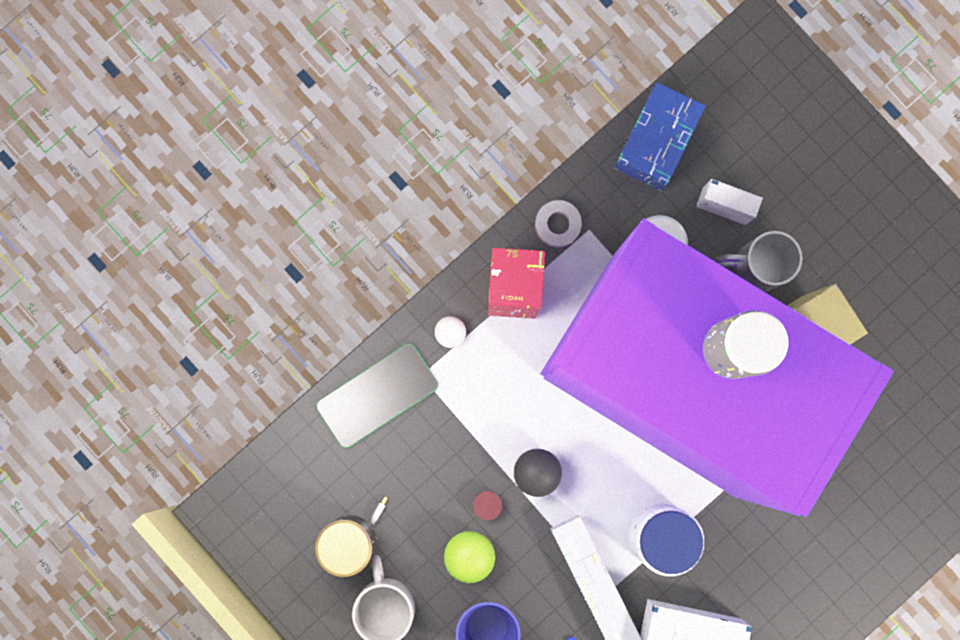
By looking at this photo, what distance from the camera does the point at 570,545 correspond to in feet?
6.710

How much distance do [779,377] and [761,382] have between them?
0.069 feet

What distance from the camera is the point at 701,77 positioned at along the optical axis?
2.134m

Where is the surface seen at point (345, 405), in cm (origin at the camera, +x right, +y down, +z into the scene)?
(-18.6, 11.8, 209.2)

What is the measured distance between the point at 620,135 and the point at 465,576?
2.132 feet

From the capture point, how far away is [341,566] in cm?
197.7

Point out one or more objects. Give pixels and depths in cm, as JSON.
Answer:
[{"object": "mug", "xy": [383, 607], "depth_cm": 207.9}]

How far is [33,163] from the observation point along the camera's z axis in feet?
10.027

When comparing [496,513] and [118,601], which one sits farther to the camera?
[118,601]

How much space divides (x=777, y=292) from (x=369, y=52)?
4.134 ft

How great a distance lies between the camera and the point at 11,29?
3.075m

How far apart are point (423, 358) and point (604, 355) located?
1.555ft

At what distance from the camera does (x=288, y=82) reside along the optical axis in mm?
3069

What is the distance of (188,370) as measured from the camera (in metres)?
3.029

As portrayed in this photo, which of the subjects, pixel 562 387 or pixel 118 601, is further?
pixel 118 601

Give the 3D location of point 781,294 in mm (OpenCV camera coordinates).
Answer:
(422, -36, 2114)

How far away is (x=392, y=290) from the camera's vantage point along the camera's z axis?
3.041 m
